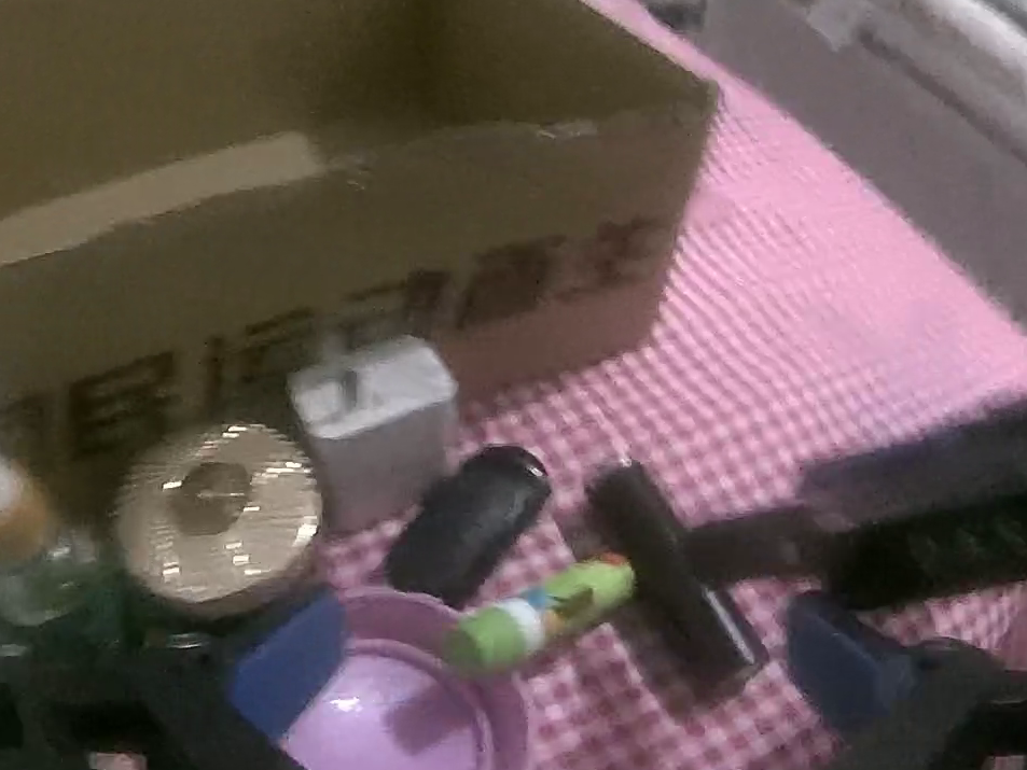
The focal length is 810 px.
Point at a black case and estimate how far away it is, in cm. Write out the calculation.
Location: (469, 525)
Opposite edges: (428, 491), (507, 557)
Span in pixels = √((507 − 428)² + (557 − 491)²) = 103 px
Actual span ≈ 3.2 cm
Distance = focal length × actual span ÷ span in pixels = 810 × 3.2 ÷ 103 = 25.2 cm
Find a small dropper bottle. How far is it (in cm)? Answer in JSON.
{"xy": [2, 530], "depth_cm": 14.2}
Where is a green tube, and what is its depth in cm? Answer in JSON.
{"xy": [542, 626], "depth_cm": 19.7}
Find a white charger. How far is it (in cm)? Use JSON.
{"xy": [375, 422], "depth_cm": 21.7}
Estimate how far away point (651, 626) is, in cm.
23.8
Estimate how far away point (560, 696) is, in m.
0.219
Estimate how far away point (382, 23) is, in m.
0.361
